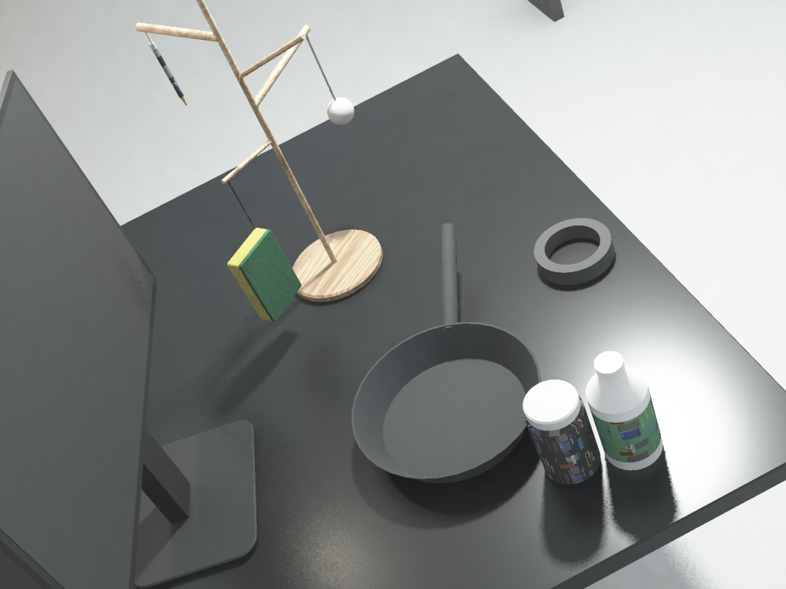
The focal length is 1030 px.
The breadth of the jar is about 63 mm.
The span of the bottle from edge to edge is 64 mm.
The range from the camera to the pan is 1304 mm.
Ranking the bottle and the sponge by depth, the farther comes out as the sponge.
The jar has a depth from the camera of 1086 mm.
